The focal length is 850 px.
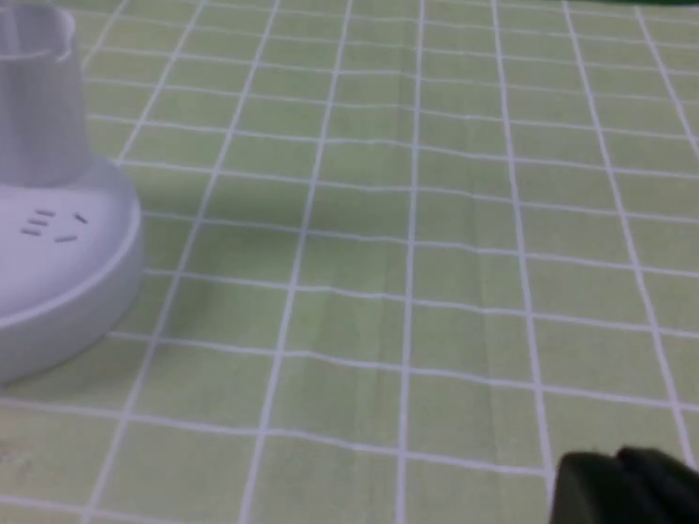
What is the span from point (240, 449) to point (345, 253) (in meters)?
0.12

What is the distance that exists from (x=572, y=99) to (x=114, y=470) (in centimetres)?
34.2

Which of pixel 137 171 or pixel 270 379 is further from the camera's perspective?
pixel 137 171

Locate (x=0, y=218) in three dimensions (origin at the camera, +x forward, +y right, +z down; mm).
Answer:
(317, -132, -17)

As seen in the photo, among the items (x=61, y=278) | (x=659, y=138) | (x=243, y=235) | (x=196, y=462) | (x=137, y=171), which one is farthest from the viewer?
(x=659, y=138)

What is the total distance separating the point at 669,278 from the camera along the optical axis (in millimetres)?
373

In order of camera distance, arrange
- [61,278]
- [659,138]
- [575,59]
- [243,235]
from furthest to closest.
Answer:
[575,59]
[659,138]
[243,235]
[61,278]

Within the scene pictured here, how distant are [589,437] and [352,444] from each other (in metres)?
0.08

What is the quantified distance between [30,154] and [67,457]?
123mm

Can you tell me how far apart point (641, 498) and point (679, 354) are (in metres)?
0.26

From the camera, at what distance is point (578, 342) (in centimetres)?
33.6

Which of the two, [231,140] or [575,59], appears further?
[575,59]

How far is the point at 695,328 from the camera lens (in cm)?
34.8

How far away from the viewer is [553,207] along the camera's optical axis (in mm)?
408

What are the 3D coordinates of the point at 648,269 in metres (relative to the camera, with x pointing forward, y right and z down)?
(0.376, 0.129, 0.003)

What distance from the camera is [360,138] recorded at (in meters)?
0.44

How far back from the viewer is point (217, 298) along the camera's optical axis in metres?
0.34

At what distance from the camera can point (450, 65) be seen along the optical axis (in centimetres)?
52.0

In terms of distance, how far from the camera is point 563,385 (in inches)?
12.47

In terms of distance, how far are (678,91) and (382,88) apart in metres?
0.17

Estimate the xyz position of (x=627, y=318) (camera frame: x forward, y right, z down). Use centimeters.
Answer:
(34.9, 11.2, 2.3)

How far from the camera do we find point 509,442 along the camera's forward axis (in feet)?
0.96
